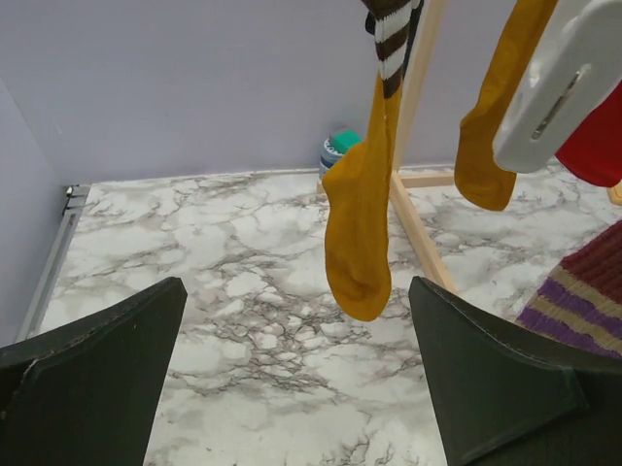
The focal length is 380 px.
The surface at (x=161, y=129) nearer to the lens than the surface at (x=194, y=339)? Answer yes or no.

No

Where along the depth axis is the surface at (x=236, y=374), counting from the camera (cm)? Just the number.

46.5

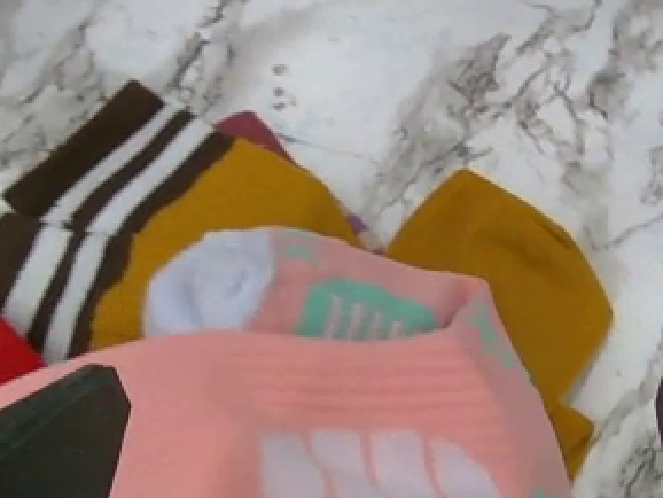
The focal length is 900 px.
The surface at (x=74, y=260) nearer to the lens than the surface at (x=271, y=317)? Answer yes or no.

No

Where along the depth axis is the surface at (x=515, y=150), counting from the camera (cm)? Just the number.

36.9

